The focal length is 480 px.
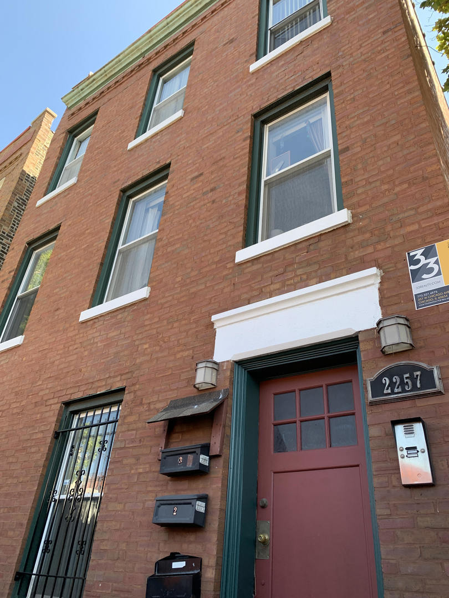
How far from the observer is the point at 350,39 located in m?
5.56

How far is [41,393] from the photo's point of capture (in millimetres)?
6031

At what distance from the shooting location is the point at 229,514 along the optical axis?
3686 mm

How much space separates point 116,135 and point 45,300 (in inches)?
129

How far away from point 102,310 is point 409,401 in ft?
12.9

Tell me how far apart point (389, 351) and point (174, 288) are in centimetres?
265

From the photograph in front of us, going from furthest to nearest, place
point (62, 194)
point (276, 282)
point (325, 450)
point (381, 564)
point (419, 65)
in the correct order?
point (62, 194) > point (419, 65) > point (276, 282) > point (325, 450) > point (381, 564)

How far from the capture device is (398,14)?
5.20 metres

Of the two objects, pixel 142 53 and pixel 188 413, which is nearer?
pixel 188 413

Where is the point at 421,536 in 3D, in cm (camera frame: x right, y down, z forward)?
(115, 139, 284)

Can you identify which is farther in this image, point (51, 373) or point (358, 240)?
point (51, 373)

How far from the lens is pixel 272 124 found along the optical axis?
6.06 metres

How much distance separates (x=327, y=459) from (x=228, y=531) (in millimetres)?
920

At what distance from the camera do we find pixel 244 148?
19.1ft

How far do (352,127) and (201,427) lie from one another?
3.25m

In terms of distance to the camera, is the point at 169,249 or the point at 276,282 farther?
the point at 169,249

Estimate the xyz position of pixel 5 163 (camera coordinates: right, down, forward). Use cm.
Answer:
(-572, -355, 1263)

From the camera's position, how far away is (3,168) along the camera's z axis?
12.7 metres

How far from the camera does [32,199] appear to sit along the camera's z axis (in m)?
9.41

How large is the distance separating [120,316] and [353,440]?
125 inches

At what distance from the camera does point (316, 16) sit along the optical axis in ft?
22.0

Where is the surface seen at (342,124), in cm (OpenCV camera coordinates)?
(120, -178, 494)

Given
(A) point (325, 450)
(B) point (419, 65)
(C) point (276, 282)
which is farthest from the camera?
(B) point (419, 65)
